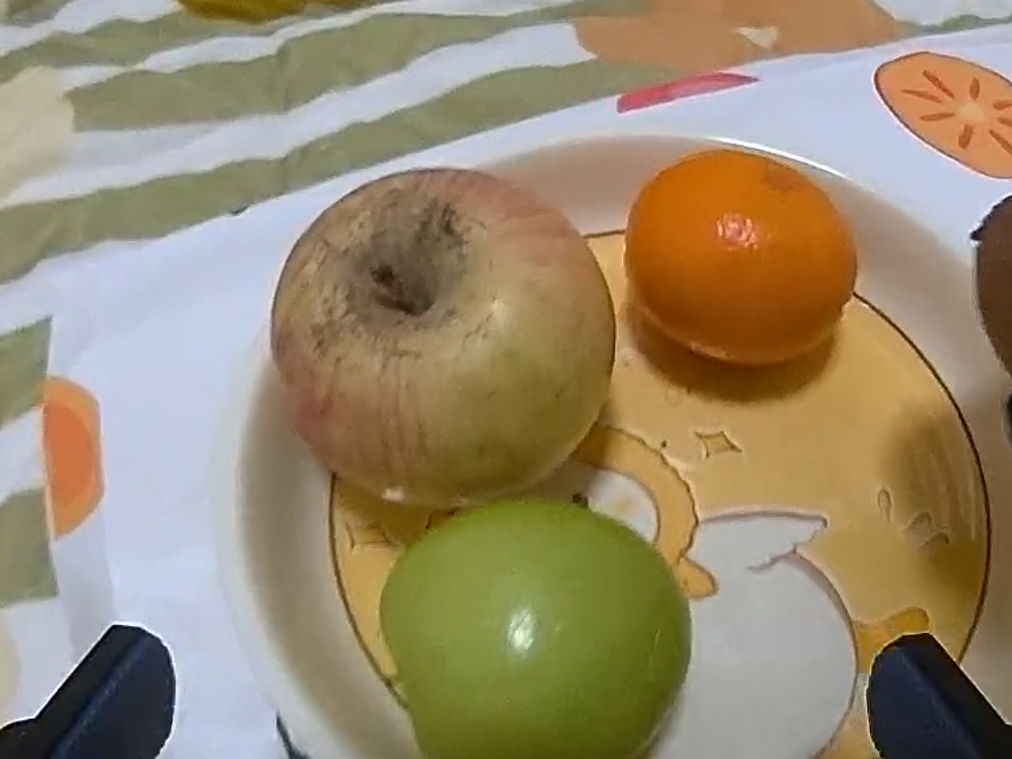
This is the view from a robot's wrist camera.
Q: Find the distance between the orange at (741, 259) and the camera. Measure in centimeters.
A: 17.9 centimetres
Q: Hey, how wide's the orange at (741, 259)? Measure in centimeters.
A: 5.6 centimetres
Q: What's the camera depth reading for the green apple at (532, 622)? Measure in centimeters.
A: 12.8 centimetres
